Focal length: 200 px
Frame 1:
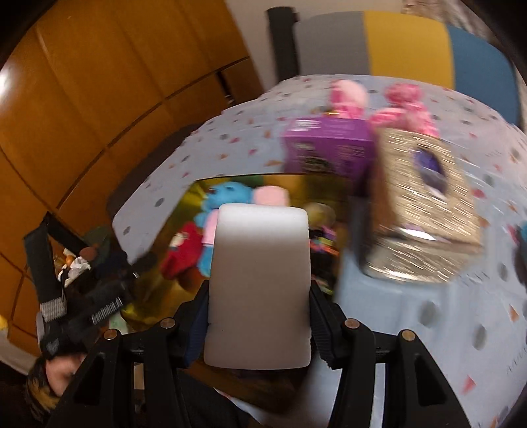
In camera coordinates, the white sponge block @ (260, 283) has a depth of 0.105 m.
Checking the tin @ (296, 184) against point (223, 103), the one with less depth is the tin @ (296, 184).
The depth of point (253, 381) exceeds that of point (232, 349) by 0.086 m.
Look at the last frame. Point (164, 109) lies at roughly 0.827 m from the camera.
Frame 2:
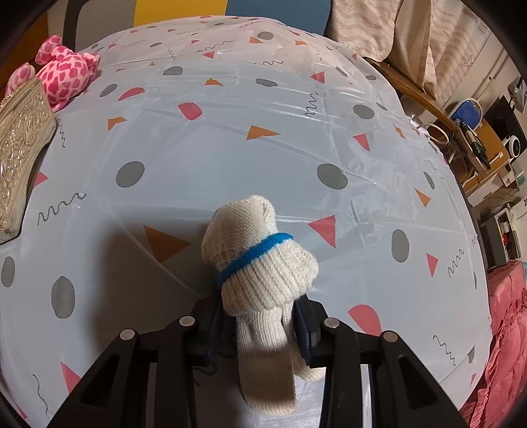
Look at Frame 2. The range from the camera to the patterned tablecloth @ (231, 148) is 0.164 m.
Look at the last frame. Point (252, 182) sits 0.154 m from the camera.
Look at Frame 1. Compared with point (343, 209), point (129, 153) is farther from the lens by 0.514 m.
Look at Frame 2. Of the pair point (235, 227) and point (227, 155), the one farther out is point (227, 155).
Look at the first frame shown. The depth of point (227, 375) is 0.188 m.
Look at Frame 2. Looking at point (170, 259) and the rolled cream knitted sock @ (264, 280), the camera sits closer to the rolled cream knitted sock @ (264, 280).
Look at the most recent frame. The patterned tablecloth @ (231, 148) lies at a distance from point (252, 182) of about 0.039 m.
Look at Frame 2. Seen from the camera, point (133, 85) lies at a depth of 0.188 m.
